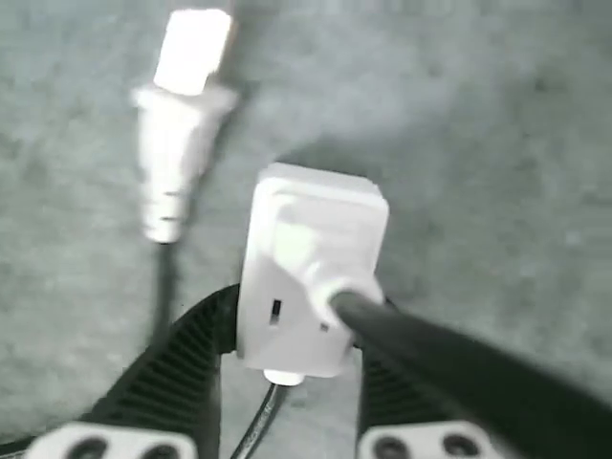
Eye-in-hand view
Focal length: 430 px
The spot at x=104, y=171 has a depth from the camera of 12.5cm.
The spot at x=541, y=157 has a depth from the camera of 12.1cm.
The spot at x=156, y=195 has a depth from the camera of 12.6cm.
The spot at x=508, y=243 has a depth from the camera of 12.8cm.
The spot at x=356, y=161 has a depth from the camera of 12.2cm.
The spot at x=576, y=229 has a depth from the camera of 12.6cm.
